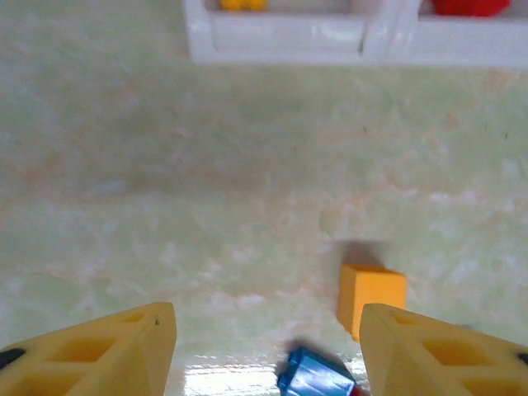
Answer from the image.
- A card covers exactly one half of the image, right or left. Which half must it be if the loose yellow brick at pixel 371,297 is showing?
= left
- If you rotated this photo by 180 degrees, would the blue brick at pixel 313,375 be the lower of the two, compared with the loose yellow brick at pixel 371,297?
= no
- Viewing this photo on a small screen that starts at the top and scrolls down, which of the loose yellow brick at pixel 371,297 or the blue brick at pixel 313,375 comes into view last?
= the blue brick
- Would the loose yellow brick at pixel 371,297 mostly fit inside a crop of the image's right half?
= yes
